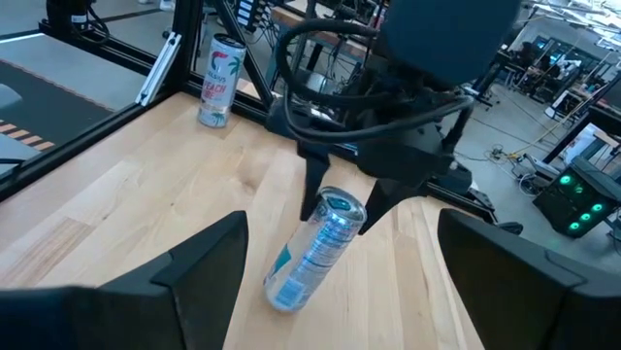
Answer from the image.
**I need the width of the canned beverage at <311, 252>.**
Roughly 4.7 centimetres.

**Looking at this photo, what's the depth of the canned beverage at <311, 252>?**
Roughly 28.8 centimetres.

